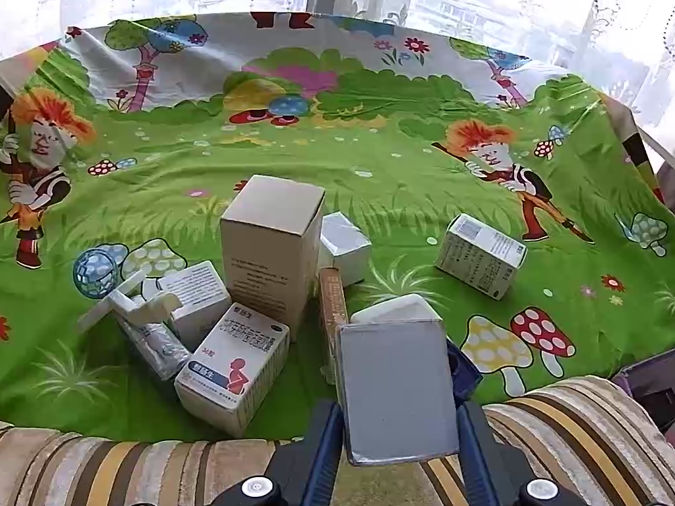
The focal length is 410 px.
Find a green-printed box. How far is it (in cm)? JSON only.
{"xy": [482, 255], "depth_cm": 33.1}
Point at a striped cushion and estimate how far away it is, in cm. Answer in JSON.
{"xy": [75, 493], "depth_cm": 11.7}
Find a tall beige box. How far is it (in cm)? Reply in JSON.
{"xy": [270, 251], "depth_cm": 21.6}
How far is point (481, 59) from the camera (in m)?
0.635
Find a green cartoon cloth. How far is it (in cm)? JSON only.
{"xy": [339, 160], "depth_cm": 45.6}
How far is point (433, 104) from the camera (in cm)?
57.4
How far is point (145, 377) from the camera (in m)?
0.226
